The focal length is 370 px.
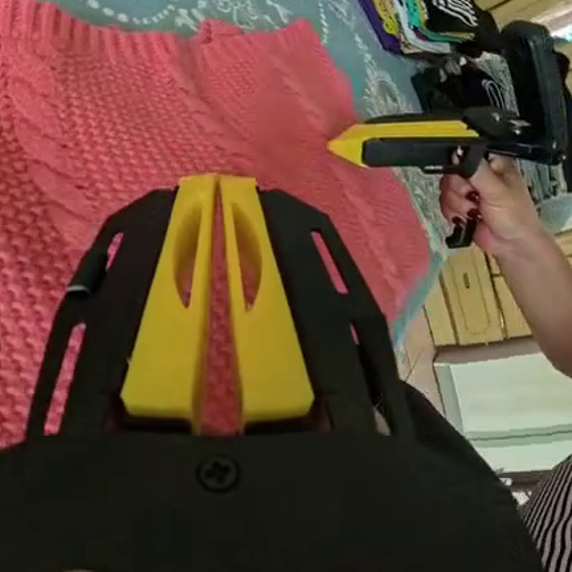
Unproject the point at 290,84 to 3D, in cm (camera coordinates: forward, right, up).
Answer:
(39.4, 1.2, 23.3)

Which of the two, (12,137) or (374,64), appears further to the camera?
(374,64)

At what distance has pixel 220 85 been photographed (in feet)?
1.020

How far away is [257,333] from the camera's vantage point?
80mm

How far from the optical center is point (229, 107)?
1.039 feet

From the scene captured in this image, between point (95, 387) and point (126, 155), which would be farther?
point (126, 155)

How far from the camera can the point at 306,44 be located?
426 mm

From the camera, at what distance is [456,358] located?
2.017 metres

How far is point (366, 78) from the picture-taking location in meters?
0.633

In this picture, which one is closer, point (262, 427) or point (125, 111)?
point (262, 427)

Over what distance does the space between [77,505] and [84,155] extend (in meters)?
0.214

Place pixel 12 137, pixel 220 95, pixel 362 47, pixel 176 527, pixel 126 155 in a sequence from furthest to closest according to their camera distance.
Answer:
pixel 362 47
pixel 220 95
pixel 126 155
pixel 12 137
pixel 176 527

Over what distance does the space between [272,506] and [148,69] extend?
11.66 inches

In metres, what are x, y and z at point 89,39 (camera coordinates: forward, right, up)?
(0.202, -0.140, 0.174)

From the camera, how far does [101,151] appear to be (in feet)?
0.688

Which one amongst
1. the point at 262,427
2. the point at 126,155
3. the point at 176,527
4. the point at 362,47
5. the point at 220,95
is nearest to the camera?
the point at 176,527

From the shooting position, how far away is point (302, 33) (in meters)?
0.424

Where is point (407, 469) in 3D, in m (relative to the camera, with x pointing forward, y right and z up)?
(0.059, 0.021, -0.031)

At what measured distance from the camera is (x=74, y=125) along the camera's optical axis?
19.7cm

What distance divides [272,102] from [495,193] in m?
0.242

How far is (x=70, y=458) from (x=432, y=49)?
1165 millimetres

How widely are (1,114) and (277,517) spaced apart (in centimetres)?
23.7

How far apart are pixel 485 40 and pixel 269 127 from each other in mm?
1095
